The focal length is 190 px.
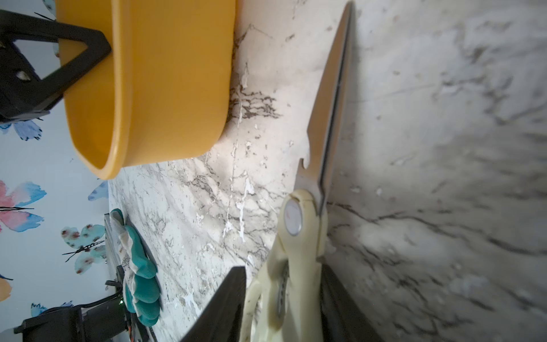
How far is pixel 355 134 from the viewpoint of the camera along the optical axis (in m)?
0.082

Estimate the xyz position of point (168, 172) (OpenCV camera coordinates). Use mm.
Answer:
(-124, 3, 224)

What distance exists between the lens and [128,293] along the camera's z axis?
328 mm

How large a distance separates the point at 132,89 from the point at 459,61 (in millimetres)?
124

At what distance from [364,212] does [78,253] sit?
81.3 cm

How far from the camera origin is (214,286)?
17.4cm

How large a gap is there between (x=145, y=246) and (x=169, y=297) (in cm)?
10.4

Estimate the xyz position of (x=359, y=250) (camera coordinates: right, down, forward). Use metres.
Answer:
(0.038, 0.034, 0.086)

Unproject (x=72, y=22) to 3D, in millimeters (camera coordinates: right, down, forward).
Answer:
(-157, -107, 149)

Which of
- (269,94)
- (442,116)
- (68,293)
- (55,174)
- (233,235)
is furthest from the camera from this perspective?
(68,293)

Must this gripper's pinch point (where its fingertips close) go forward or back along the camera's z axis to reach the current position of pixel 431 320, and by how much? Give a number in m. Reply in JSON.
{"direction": "back", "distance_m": 0.025}

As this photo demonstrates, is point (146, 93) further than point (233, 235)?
No

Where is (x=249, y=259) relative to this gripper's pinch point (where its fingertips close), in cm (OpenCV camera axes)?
(-1.8, 0.9, 4.3)

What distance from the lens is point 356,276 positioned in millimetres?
88

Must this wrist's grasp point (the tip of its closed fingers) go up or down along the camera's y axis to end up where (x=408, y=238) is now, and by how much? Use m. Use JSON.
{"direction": "up", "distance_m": 0.026}

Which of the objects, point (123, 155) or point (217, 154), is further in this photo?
point (217, 154)

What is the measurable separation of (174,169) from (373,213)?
0.664ft

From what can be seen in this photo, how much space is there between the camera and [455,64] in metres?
0.061

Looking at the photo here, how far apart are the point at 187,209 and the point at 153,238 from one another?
13.9 centimetres

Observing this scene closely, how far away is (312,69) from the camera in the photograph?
0.094m

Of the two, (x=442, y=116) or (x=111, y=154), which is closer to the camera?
(x=442, y=116)

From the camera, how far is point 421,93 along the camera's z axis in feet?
0.220

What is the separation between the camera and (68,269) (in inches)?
21.86

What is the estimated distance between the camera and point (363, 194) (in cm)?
8.3

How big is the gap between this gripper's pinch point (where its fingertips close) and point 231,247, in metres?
0.067

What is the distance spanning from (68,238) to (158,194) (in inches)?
21.16

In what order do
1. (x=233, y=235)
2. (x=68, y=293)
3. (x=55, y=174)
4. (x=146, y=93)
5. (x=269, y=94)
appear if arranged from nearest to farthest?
(x=146, y=93) → (x=269, y=94) → (x=233, y=235) → (x=55, y=174) → (x=68, y=293)
